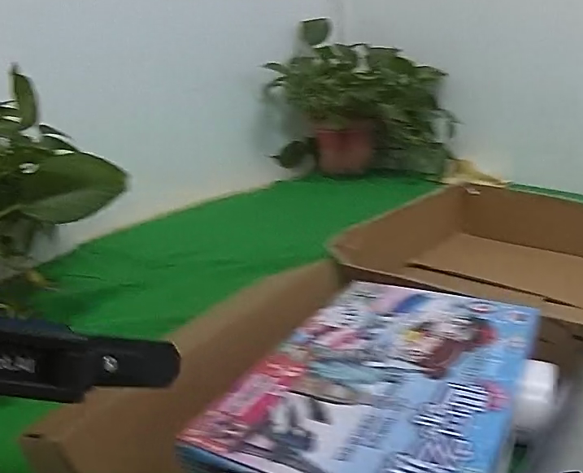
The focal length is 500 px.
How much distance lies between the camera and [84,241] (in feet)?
2.657

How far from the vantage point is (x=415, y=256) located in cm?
56.5

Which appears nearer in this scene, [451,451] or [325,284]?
[451,451]

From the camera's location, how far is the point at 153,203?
0.909m

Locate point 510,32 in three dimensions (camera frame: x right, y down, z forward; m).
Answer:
(0.444, -0.455, 0.931)

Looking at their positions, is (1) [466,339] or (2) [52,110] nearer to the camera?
(1) [466,339]

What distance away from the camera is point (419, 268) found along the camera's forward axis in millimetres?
546

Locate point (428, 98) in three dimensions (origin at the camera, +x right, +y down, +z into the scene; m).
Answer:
(0.294, -0.314, 1.052)

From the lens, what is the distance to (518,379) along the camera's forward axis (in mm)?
201

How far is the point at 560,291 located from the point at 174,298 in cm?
41.6

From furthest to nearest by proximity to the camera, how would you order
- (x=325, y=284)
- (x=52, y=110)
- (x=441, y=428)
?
(x=52, y=110) > (x=325, y=284) > (x=441, y=428)

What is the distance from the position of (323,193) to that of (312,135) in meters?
0.241

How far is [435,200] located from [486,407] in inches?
16.65

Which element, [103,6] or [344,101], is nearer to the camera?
[103,6]

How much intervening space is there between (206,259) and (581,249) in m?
0.483

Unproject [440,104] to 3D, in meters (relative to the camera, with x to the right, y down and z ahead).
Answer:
(0.330, -0.312, 1.085)

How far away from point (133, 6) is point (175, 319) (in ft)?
2.031

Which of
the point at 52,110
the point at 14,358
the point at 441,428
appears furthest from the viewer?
the point at 52,110

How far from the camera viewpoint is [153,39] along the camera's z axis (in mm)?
848

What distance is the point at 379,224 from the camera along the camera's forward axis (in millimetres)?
492

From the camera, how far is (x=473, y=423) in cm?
17.9

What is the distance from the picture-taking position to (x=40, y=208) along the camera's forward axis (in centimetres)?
45.3

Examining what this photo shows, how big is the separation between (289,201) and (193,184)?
19.3 centimetres
